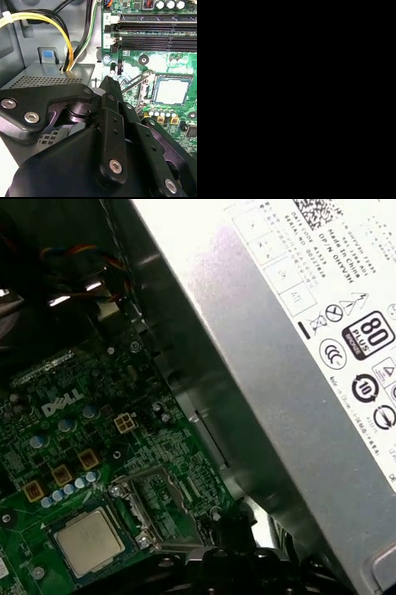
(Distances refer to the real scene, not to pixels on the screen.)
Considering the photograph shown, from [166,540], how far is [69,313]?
0.147 m

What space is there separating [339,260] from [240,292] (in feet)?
0.087

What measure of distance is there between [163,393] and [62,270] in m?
0.090

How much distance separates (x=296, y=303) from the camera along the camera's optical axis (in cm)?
7.7

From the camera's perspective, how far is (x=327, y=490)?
2.84 inches

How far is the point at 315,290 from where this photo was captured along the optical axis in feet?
0.254

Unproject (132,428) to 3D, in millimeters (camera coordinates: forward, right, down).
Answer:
(202, -40, 19)

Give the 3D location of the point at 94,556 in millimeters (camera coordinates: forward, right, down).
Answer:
(196, -62, 96)

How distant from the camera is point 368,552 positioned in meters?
0.071

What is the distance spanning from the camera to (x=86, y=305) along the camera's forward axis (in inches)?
7.34

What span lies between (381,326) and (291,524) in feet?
0.222

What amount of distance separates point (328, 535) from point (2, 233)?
0.146 m

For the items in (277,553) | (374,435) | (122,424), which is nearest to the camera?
(374,435)

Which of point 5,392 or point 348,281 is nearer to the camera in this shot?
point 348,281

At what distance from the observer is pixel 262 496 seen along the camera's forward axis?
14.1cm

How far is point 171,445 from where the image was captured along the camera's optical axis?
0.211 meters

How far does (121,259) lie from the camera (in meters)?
0.145

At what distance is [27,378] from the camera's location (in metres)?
0.212

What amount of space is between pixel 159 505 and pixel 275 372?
157mm

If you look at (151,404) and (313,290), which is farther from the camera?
(151,404)

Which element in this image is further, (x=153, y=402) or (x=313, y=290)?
(x=153, y=402)

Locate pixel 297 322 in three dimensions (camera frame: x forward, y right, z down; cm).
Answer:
(7.6, 2.4, -1.8)

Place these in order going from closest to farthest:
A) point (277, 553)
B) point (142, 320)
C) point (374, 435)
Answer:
point (374, 435)
point (277, 553)
point (142, 320)
